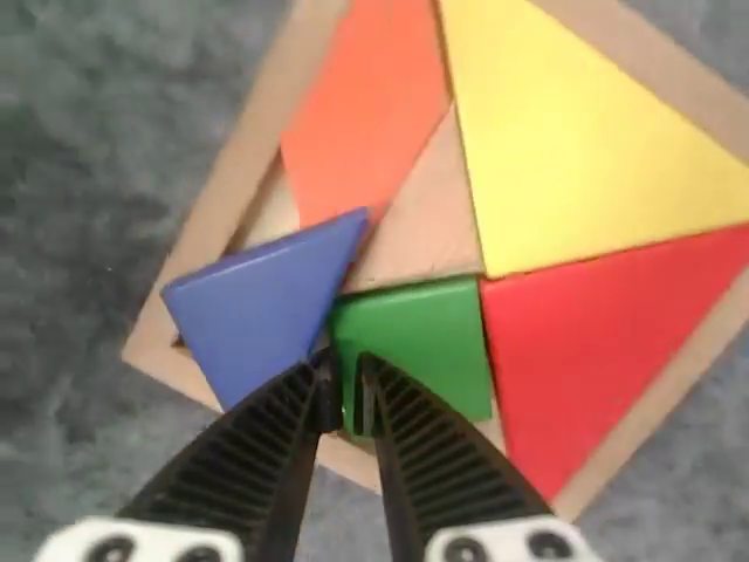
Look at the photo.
Estimate the blue triangle at pixel (259, 309)'s real width, not how big it looks in the image.
A) 13 millimetres
B) 24 millimetres
B
Give me the longest visible dimension of the blue triangle at pixel (259, 309).
A) 40 millimetres
B) 97 millimetres
C) 63 millimetres
A
Straight-line distance, the yellow triangle at pixel (562, 141) to the green square at pixel (421, 334)?
A) 50 millimetres
B) 72 millimetres
C) 35 millimetres
A
